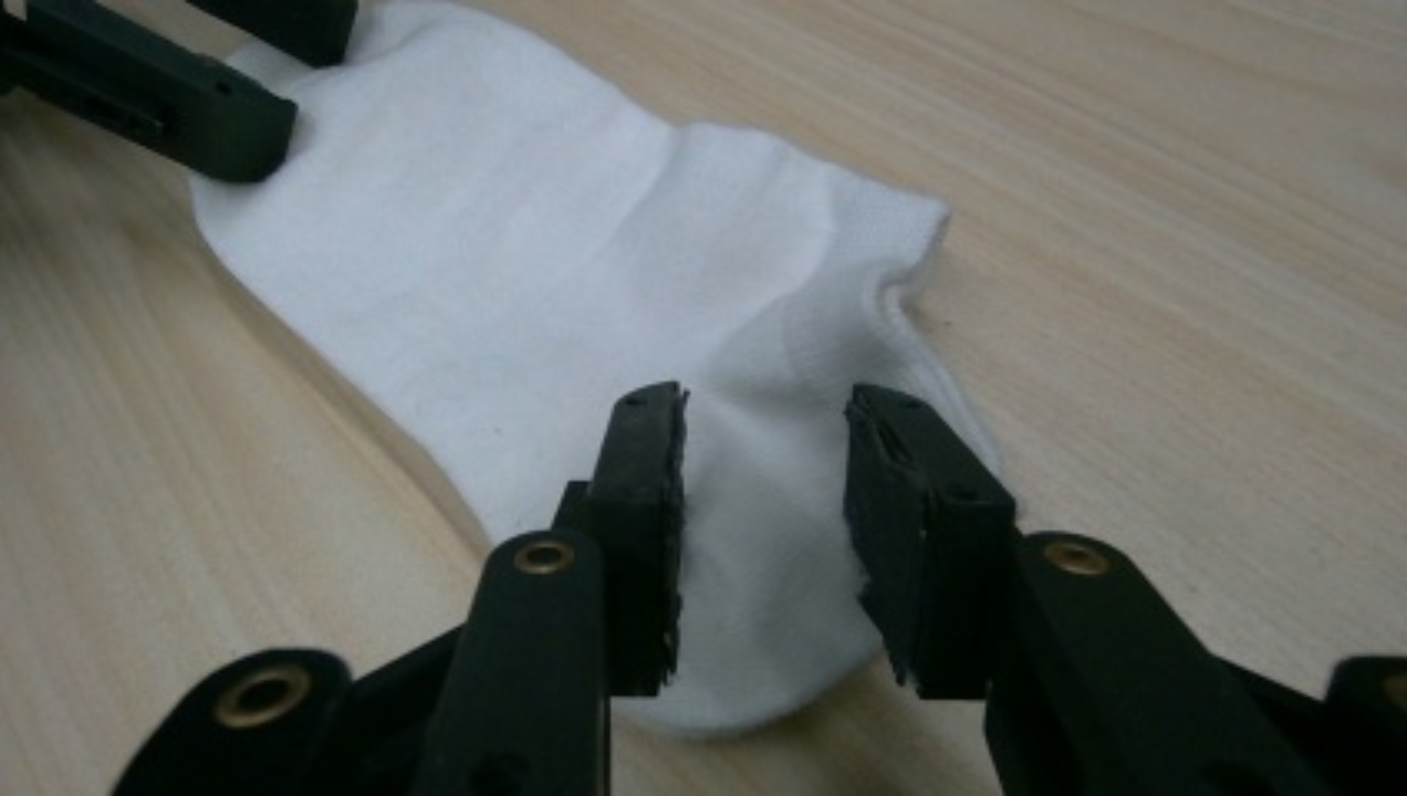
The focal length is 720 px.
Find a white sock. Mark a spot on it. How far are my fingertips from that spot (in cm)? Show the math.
Where the fingertips would meet: at (759, 439), depth ≈ 11.2 cm
White sock: at (525, 250), depth ≈ 13.5 cm
Ahead = object depth - fingertip depth = 13.5 - 11.2 = 2.3 cm
Right of the fingertips ≈ -4.2 cm
Down from the fingertips ≈ -3.4 cm
Straight-line distance = √(ahead² + right² + down²) = √(2.3² + (-4.2)² + (-3.4)²) = 5.9 cm
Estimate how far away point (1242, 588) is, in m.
0.103
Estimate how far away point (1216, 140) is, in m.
0.141
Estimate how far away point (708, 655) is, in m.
0.090
